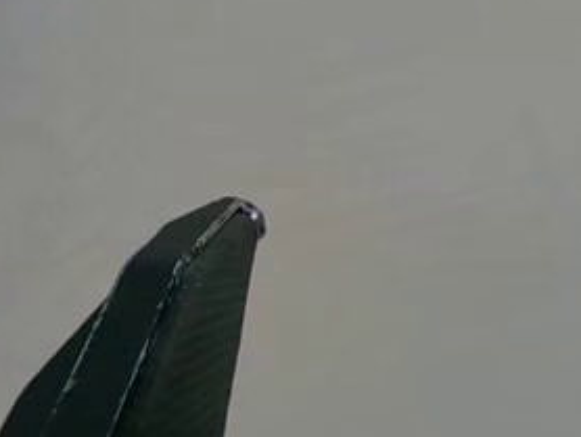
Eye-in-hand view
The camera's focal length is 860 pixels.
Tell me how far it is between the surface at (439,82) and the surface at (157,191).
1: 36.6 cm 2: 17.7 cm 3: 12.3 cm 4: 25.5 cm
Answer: 2: 17.7 cm
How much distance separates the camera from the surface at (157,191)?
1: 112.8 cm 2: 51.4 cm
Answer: 2: 51.4 cm
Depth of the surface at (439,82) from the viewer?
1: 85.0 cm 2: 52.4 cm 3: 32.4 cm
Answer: 2: 52.4 cm
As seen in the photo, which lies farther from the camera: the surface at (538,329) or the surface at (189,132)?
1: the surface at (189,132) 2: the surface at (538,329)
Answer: 1: the surface at (189,132)
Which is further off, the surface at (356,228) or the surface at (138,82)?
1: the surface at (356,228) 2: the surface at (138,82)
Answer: 2: the surface at (138,82)
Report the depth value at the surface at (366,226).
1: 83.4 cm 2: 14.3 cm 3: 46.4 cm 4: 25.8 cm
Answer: 3: 46.4 cm
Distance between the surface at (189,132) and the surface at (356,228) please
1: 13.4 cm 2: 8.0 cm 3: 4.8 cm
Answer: 1: 13.4 cm
